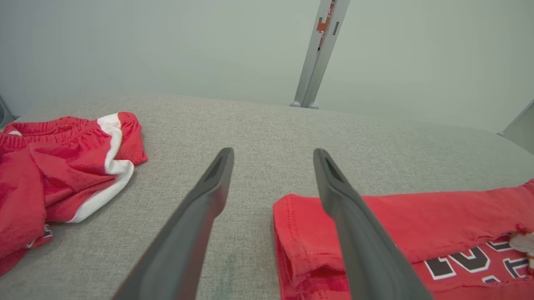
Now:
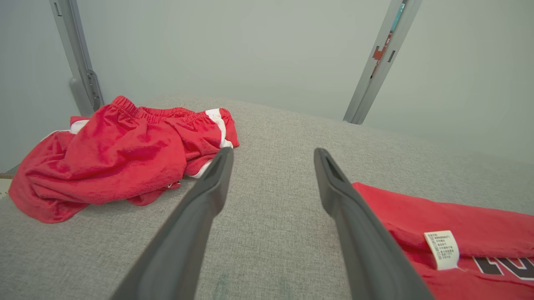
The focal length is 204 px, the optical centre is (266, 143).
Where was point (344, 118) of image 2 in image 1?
[295, 98]
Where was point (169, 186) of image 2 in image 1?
[30, 244]
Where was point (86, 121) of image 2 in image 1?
out of view
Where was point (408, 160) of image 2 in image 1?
[354, 146]
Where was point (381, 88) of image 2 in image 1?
[328, 64]
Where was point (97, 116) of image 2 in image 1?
out of view
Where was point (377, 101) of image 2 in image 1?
[326, 77]
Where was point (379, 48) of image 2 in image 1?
[322, 20]
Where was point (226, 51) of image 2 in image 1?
[149, 32]
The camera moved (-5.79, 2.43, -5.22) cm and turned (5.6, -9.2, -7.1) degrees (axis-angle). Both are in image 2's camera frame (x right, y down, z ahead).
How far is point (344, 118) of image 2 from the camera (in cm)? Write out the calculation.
Match in image 1: (295, 98)
Lens distortion: small
Corrected for the turn = (295, 98) rotated by (-5.6, 9.2, 7.1) degrees = (333, 123)
Parallax in x = 333 - 344 = -11 px
Pixels from centre = 333 - 266 = 67 px
Depth = (focal length * move right - pixels from centre * move ahead) / parallax = (204 * (-5.79) - 67 * (-5.22)) / (-11) = (-1181.16 - (-349.74)) / (-11) = -831.42 / (-11) = 75.6 cm
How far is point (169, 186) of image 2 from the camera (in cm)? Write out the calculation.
Match in image 1: (30, 244)
Lens distortion: too large to triangulate
Depth: about 20.8 cm
